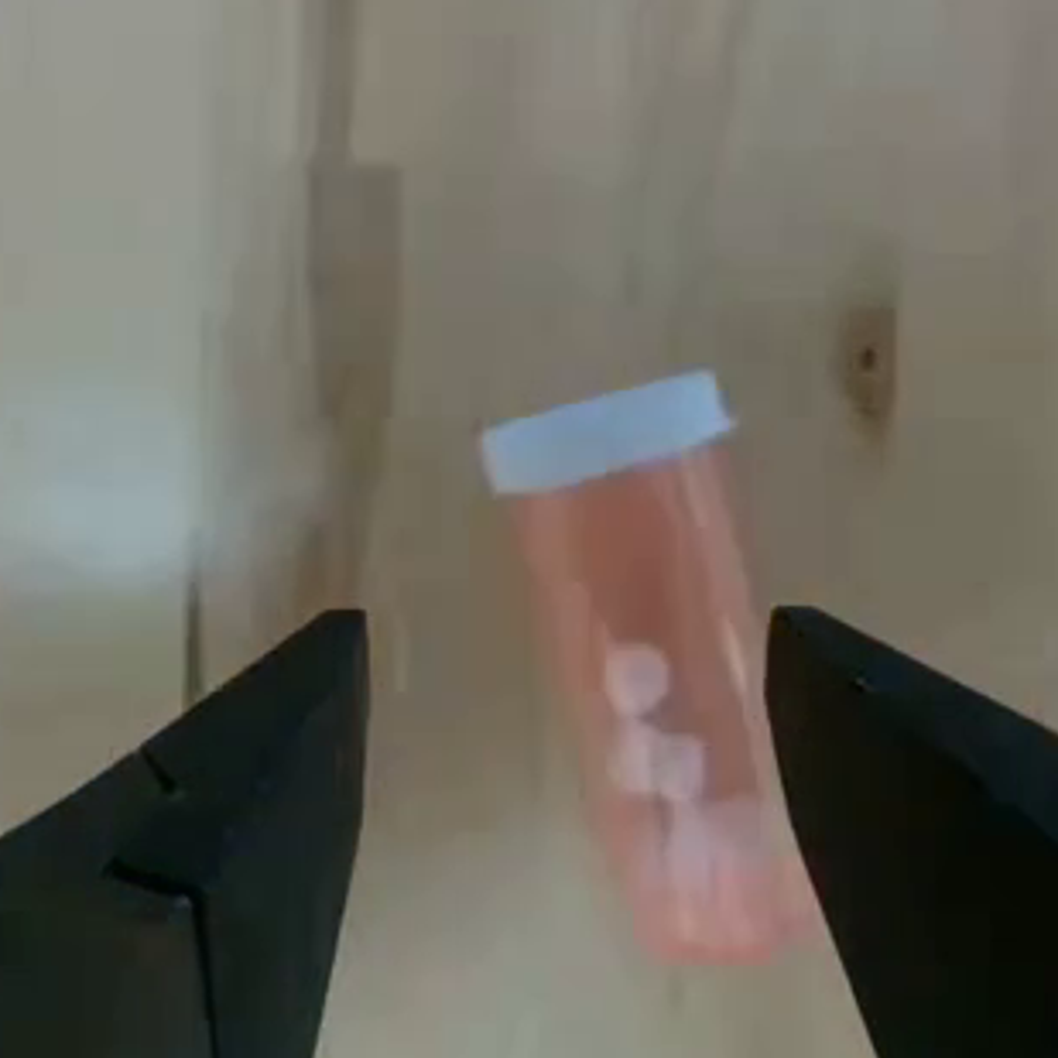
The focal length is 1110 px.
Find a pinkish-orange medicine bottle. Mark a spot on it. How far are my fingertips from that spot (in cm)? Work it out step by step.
Where the fingertips would meet: at (597, 666), depth ≈ 10.9 cm
Pinkish-orange medicine bottle: at (607, 467), depth ≈ 13.2 cm
Forward = object depth - fingertip depth = 13.2 - 10.9 = 2.3 cm
Right of the fingertips ≈ 0.3 cm
Down from the fingertips ≈ -2.0 cm
Total distance = √(forward² + right² + down²) = √(2.3² + 0.3² + (-2.0)²) = 3.1 cm
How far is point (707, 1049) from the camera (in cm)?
13.6
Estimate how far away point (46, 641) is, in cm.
12.6
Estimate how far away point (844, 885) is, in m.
0.093
